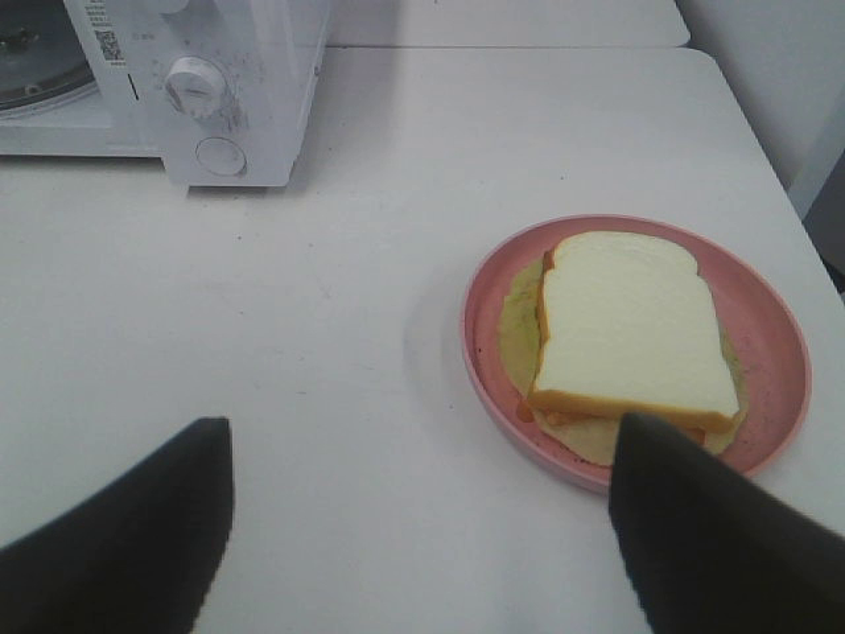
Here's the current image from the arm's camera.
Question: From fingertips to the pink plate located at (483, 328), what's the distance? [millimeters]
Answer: 311 mm

